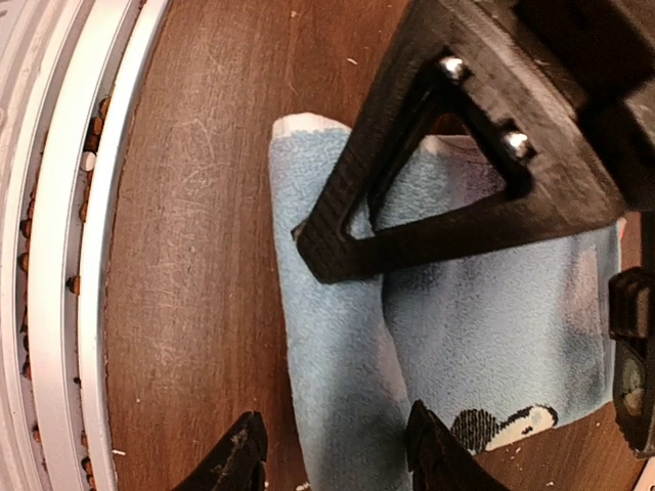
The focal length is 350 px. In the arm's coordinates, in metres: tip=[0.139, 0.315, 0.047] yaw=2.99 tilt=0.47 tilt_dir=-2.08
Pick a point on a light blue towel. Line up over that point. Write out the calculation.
Light blue towel: pixel (492, 338)
Where the gripper would land: (337, 427)
Offset right in the image ≈ 0.067 m
Offset up in the image ≈ 0.015 m
Image right, in the arm's axes = (cos(yaw), sin(yaw)) = (cos(2.99), sin(2.99)) = (-0.989, 0.151)
Image up, in the arm's axes = (-sin(yaw), cos(yaw)) = (-0.151, -0.989)
Move = offset right * image right + offset up * image up = 0.067 * (-0.989, 0.151) + 0.015 * (-0.151, -0.989) = (-0.069, -0.005) m
New position = tip + move = (0.139, 0.315) + (-0.069, -0.005) = (0.070, 0.310) m
Length of the move = sqrt((-0.069)^2 + (-0.005)^2) = 0.069 m
Lined up already (within 0.02 m)? 0.069 >= 0.02, so no
